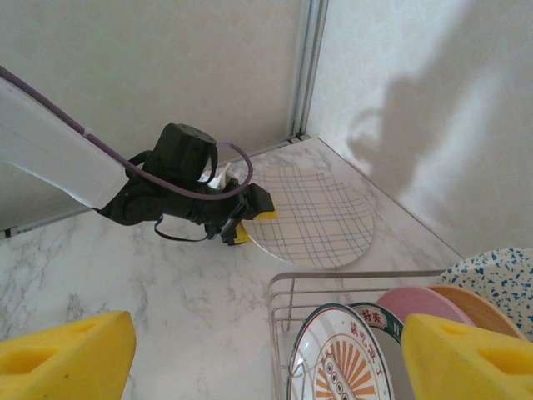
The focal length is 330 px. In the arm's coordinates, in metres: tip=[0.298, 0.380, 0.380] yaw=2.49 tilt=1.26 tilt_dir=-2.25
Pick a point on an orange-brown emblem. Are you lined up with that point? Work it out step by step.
Orange-brown emblem: at (332, 359)
Where the gripper would land if lowered straight down: below the image
Gap right in the image ≈ 0.090 m
Gap up in the image ≈ 0.099 m
Image right, in the arm's axes = (cos(yaw), sin(yaw)) = (cos(2.49), sin(2.49)) = (-0.795, 0.606)
Image up, in the arm's axes = (-sin(yaw), cos(yaw)) = (-0.606, -0.795)
Move = gap right × image right + gap up × image up = 0.090 × (-0.795, 0.606) + 0.099 × (-0.606, -0.795) = (-0.132, -0.024) m
New position = tip + move = (0.298, 0.380) + (-0.132, -0.024) = (0.166, 0.356) m
Length of the move = √((-0.132)² + (-0.024)²) = 0.134 m
Lined up (within 0.02 m)? 0.134 ≥ 0.02, so no
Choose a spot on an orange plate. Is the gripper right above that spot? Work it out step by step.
Orange plate: at (479, 303)
Where the gripper would land if lowered straight down: below the image
Gap right in the image ≈ 0.210 m
Gap up in the image ≈ 0.117 m
Image right, in the arm's axes = (cos(yaw), sin(yaw)) = (cos(2.49), sin(2.49)) = (-0.795, 0.606)
Image up, in the arm's axes = (-sin(yaw), cos(yaw)) = (-0.606, -0.795)
Move = gap right × image right + gap up × image up = 0.210 × (-0.795, 0.606) + 0.117 × (-0.606, -0.795) = (-0.238, 0.034) m
New position = tip + move = (0.298, 0.380) + (-0.238, 0.034) = (0.060, 0.414) m
Length of the move = √((-0.238)² + 0.034²) = 0.240 m
Lined up (within 0.02 m)? 0.240 ≥ 0.02, so no
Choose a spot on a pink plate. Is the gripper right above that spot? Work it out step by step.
Pink plate: at (420, 301)
Where the gripper would land if lowered straight down: below the image
Gap right in the image ≈ 0.166 m
Gap up in the image ≈ 0.128 m
Image right, in the arm's axes = (cos(yaw), sin(yaw)) = (cos(2.49), sin(2.49)) = (-0.795, 0.606)
Image up, in the arm's axes = (-sin(yaw), cos(yaw)) = (-0.606, -0.795)
Move = gap right × image right + gap up × image up = 0.166 × (-0.795, 0.606) + 0.128 × (-0.606, -0.795) = (-0.210, -0.001) m
New position = tip + move = (0.298, 0.380) + (-0.210, -0.001) = (0.088, 0.379) m
Length of the move = √((-0.210)² + (-0.001)²) = 0.210 m
Lined up (within 0.02 m)? 0.210 ≥ 0.02, so no
